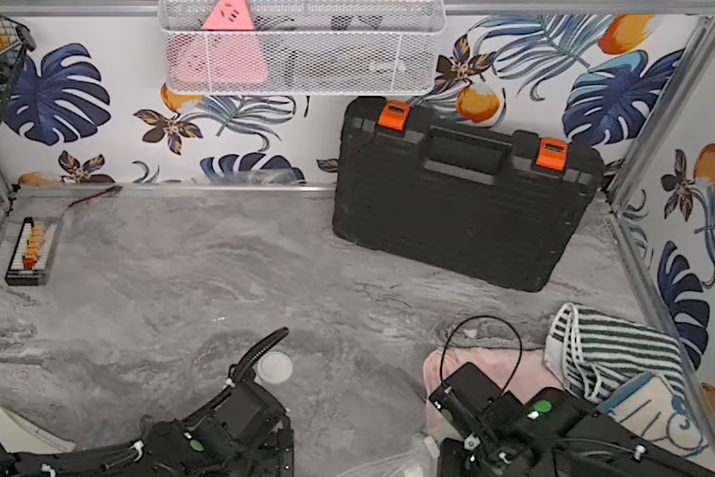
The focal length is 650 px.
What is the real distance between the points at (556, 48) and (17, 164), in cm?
97.2
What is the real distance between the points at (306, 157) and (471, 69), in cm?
33.2
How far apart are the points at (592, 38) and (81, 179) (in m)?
0.94
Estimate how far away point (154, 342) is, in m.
1.02
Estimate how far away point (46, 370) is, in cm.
99.5
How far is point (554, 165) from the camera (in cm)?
88.6
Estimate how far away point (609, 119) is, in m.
1.15
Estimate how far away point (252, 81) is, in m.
0.92
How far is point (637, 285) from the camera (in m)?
1.13
